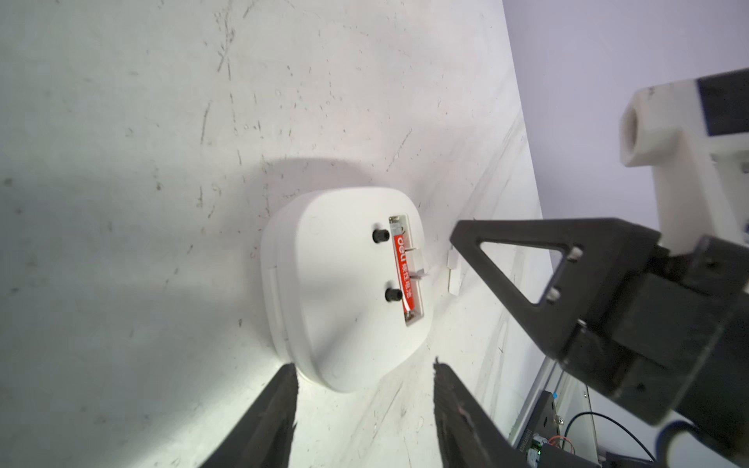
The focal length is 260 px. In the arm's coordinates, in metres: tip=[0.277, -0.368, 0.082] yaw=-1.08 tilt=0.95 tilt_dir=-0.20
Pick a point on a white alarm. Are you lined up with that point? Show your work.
White alarm: pixel (336, 283)
Spot straight below the gripper: (333, 366)
Gap right in the image ≈ 0.000 m
Gap up in the image ≈ 0.032 m
Image right, in the arm's axes = (cos(yaw), sin(yaw)) = (cos(-1.08), sin(-1.08)) = (0.471, -0.882)
Image up, in the arm's axes = (-sin(yaw), cos(yaw)) = (0.882, 0.471)
Move = gap right * image right + gap up * image up = 0.000 * (0.471, -0.882) + 0.032 * (0.882, 0.471) = (0.028, 0.015) m
New position = tip + move = (0.277, -0.368) + (0.028, 0.015) = (0.305, -0.353) m
Length of the move = sqrt(0.028^2 + 0.015^2) = 0.032 m
Lined up (within 0.02 m)? 0.032 >= 0.02, so no
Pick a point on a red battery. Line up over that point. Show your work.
Red battery: pixel (404, 275)
Spot straight below the gripper: (333, 366)
Gap right in the image ≈ 0.047 m
Gap up in the image ≈ 0.037 m
Image right, in the arm's axes = (cos(yaw), sin(yaw)) = (cos(-1.08), sin(-1.08)) = (0.471, -0.882)
Image up, in the arm's axes = (-sin(yaw), cos(yaw)) = (0.882, 0.471)
Move = gap right * image right + gap up * image up = 0.047 * (0.471, -0.882) + 0.037 * (0.882, 0.471) = (0.055, -0.024) m
New position = tip + move = (0.277, -0.368) + (0.055, -0.024) = (0.332, -0.392) m
Length of the move = sqrt(0.055^2 + (-0.024)^2) = 0.060 m
Lined up to begin with (within 0.02 m)? 0.060 >= 0.02, so no
